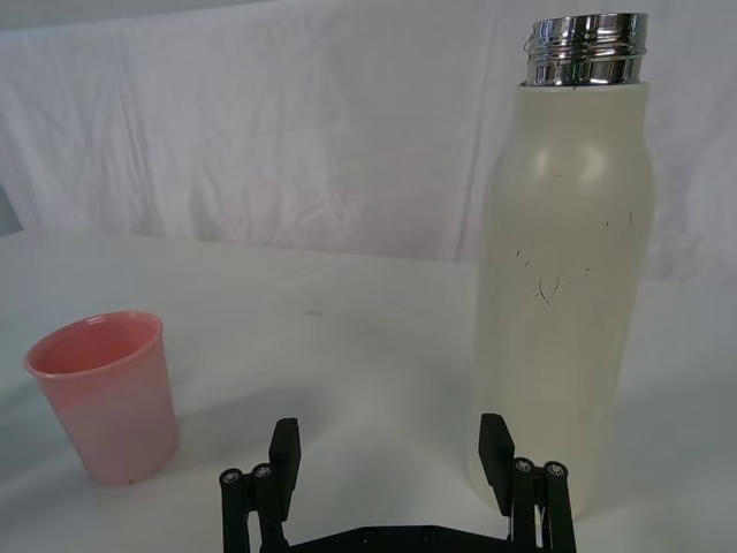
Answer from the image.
What's the depth to the thermos at pixel (563, 252) in metres? Roughly is fine. Number only. -> 0.17
Which object has the greater depth, the spot at (454, 480) or the spot at (693, 262)? -> spot at (693, 262)
How far does the spot at (693, 262) sit from the thermos at pixel (563, 252) in metres? Roughly is fine. Number only. -> 0.46
I'd like the distance from the camera to the spot at (294, 512). Report lengths in metres. Roughly is fine. Number only. -> 0.24
Quick one: depth of the spot at (67, 383) in metres? Roughly is fine. Number only. -> 0.22
What's the range from the camera to the spot at (602, 376) in metres? Roughly is fine. Number only. -> 0.19
I'd like to know the distance between the spot at (602, 376) and the spot at (454, 480). Report lengths in metres. Roughly is fine. Number only. -> 0.11
How far is the spot at (355, 119) from me, looking through this camera in metres? Roughly is fine. Number only. -> 0.58
